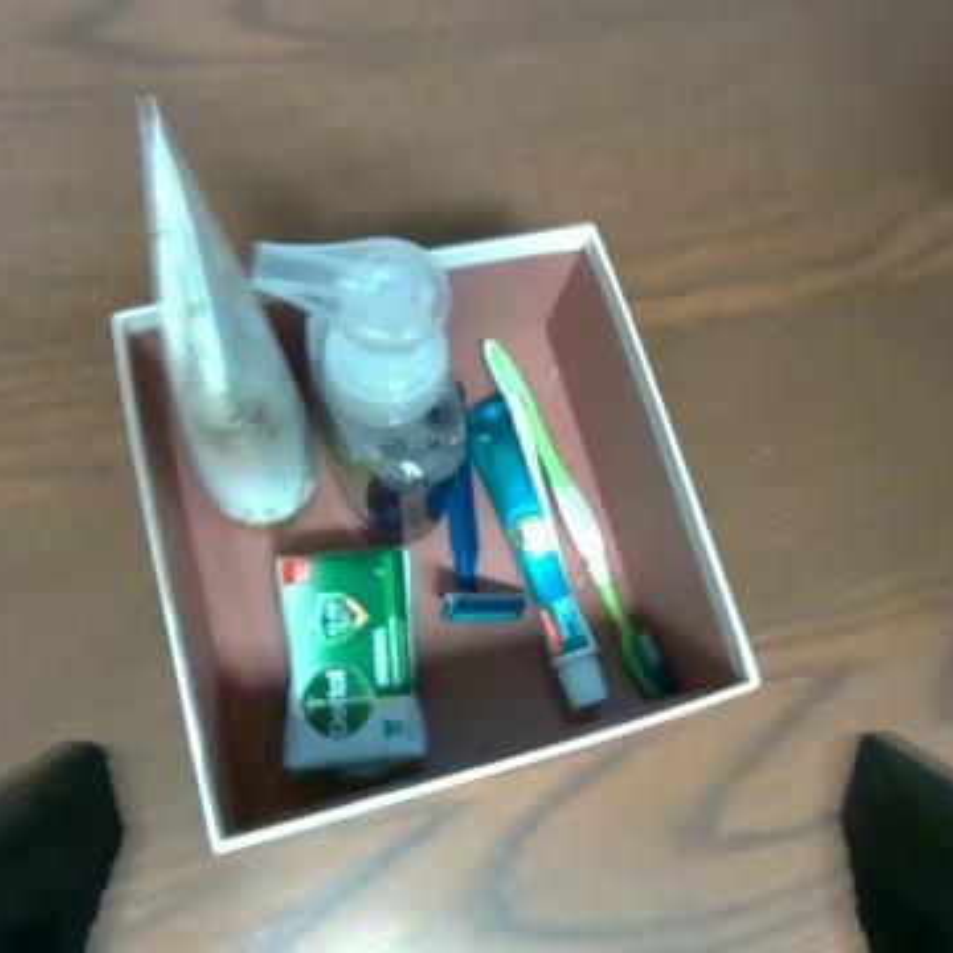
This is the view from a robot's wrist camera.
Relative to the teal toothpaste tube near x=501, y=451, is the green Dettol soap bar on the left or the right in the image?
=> left
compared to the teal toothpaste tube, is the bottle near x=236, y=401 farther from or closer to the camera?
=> closer
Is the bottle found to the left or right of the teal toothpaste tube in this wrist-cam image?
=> left
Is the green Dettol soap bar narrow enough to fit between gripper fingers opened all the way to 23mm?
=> nope
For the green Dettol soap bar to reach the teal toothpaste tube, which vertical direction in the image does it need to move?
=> up
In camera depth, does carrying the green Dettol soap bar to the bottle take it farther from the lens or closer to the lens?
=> closer
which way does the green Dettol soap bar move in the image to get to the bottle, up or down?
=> up
